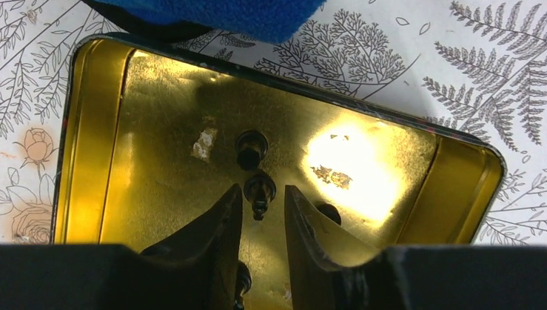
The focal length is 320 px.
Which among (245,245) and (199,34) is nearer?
(199,34)

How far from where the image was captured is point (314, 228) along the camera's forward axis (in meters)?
0.092

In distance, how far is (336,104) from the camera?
0.117 metres

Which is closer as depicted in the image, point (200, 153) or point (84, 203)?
point (84, 203)

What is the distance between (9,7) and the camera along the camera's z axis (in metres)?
0.156

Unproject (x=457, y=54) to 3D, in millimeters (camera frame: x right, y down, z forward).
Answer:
(95, -52, 167)

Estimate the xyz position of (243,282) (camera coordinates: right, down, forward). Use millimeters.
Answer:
(-18, 75, 189)

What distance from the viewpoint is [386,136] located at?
0.173m

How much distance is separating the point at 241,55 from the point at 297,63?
0.029 metres

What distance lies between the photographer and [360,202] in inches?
7.20

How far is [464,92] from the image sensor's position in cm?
17.2

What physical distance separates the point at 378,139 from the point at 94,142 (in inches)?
5.59

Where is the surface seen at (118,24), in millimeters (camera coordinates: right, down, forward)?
(-78, -65, 157)

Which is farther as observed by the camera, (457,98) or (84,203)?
(457,98)

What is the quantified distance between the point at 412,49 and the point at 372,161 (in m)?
0.061

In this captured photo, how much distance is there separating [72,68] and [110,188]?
3.36 inches

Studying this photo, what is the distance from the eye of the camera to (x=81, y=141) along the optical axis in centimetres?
13.0

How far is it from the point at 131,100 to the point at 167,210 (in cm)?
6.4

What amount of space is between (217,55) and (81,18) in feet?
0.234

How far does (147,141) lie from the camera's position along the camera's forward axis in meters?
0.171

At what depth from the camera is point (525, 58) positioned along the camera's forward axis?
0.551 ft
